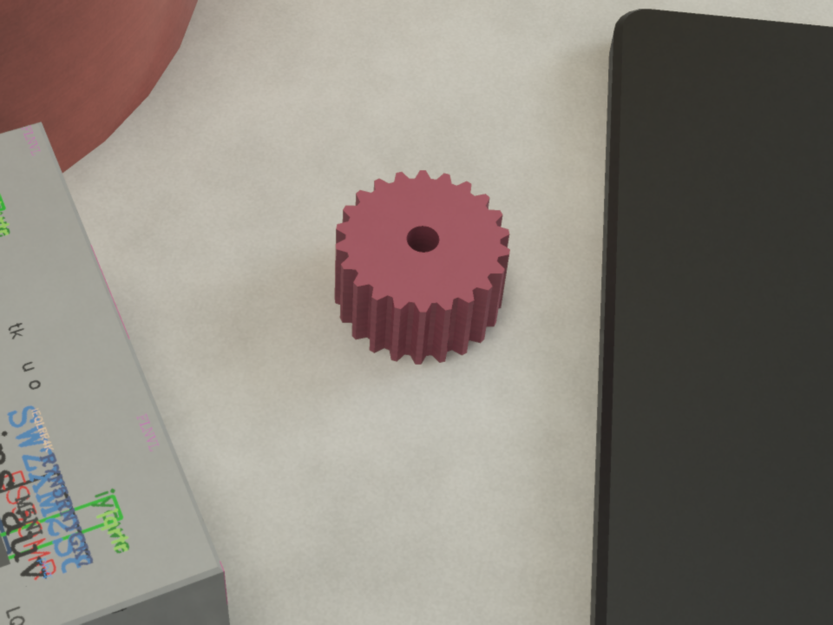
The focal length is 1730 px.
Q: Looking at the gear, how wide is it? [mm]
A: 37
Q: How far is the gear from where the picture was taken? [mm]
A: 367
